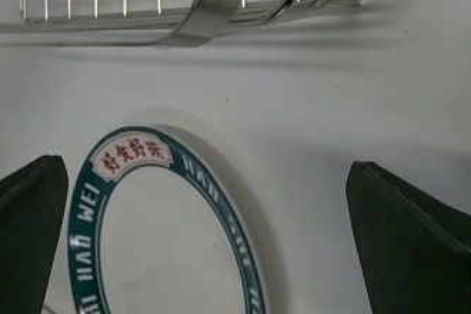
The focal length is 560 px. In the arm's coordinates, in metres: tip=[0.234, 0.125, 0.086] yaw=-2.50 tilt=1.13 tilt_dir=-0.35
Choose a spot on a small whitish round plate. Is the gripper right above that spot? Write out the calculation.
Small whitish round plate: at (169, 294)
Where the gripper would land: (395, 152)
Offset right in the picture ≈ -0.139 m
Offset up in the picture ≈ -0.089 m
Picture right, in the arm's axes = (cos(yaw), sin(yaw)) = (cos(-2.50), sin(-2.50)) = (-0.801, -0.598)
Picture up, in the arm's axes = (-sin(yaw), cos(yaw)) = (0.598, -0.801)
Move = offset right × picture right + offset up × picture up = -0.139 × (-0.801, -0.598) + (-0.089) × (0.598, -0.801) = (0.058, 0.154) m
Goal = tip + move = (0.234, 0.125) + (0.058, 0.154) = (0.292, 0.279) m
Length of the move = √(0.058² + 0.154²) = 0.165 m
Lined up (within 0.02 m)? 0.165 ≥ 0.02, so no
